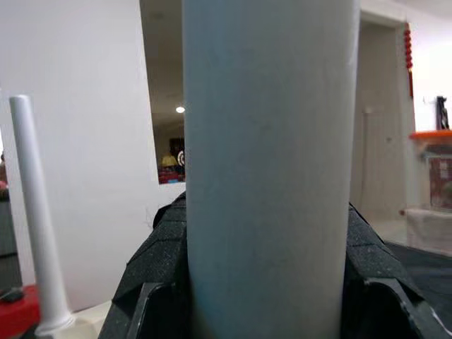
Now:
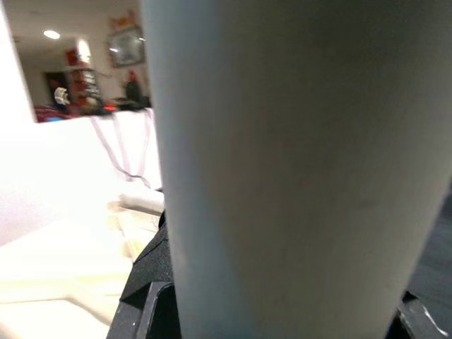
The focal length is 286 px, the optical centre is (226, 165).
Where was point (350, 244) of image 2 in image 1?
out of view
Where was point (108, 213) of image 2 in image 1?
hidden
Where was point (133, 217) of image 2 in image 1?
hidden
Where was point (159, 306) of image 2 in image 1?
on the gripper
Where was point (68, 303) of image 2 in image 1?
out of view
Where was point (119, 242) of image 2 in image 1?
hidden
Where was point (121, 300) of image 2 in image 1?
on the gripper
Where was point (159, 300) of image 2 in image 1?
on the gripper
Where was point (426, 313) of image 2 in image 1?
on the gripper
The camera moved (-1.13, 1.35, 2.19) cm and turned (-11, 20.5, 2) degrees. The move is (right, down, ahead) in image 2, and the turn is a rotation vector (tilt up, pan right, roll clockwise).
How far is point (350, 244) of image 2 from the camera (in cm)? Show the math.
Match in image 1: out of view, so can't triangulate
Estimated depth ≈ 4.9 cm
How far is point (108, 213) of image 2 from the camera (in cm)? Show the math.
Match in image 1: hidden, so can't triangulate
Estimated depth ≈ 54.5 cm
